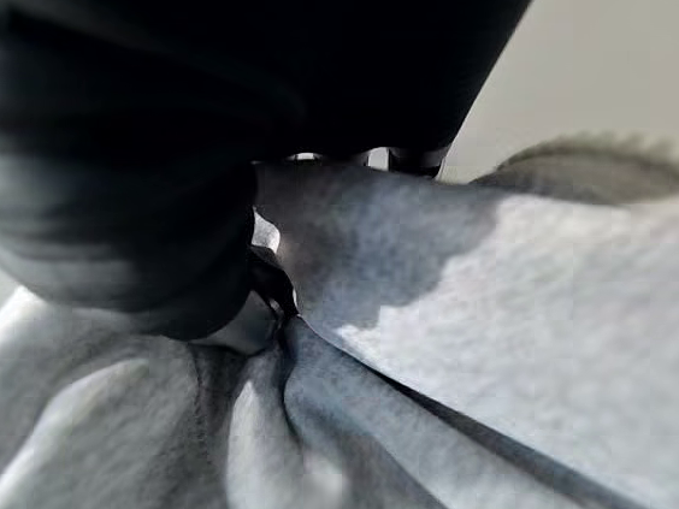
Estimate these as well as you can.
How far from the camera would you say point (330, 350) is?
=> about 0.084 m
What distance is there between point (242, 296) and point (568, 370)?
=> about 0.057 m
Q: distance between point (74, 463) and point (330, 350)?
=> about 0.052 m
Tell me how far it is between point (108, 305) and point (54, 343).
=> about 0.022 m
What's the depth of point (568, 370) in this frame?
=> about 0.062 m
